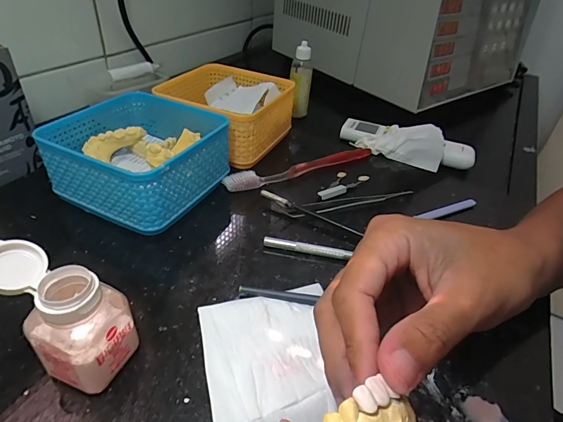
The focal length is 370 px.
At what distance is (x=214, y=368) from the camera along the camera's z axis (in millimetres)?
223

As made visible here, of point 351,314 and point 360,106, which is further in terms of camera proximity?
point 360,106

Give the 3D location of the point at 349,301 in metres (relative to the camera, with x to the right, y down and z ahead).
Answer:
(0.029, 0.039, 0.159)

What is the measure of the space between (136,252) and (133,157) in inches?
5.29

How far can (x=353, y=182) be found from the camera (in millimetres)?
402

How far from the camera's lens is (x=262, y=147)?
42.1 cm

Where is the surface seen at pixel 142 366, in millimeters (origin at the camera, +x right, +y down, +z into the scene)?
(-85, 95, 227)

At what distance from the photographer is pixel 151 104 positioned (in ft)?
1.315

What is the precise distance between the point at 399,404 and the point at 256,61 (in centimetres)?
79.0

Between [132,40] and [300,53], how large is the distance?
25.6 cm

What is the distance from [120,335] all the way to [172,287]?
6.5 cm

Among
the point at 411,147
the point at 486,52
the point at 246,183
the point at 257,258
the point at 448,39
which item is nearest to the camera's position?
the point at 257,258

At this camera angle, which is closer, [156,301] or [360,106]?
[156,301]

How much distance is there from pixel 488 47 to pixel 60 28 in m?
0.699

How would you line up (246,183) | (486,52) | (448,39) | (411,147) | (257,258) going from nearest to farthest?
(257,258), (246,183), (411,147), (448,39), (486,52)

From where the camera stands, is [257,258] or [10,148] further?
[10,148]

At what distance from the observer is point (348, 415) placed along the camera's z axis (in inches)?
5.12

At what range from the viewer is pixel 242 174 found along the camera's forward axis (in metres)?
0.383

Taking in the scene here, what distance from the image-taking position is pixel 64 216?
32.9 cm

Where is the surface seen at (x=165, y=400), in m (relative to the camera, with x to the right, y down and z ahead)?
(-0.066, 0.109, 0.212)

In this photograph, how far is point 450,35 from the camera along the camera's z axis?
1.781ft

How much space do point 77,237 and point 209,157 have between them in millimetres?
132

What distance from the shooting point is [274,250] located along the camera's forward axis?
0.317m
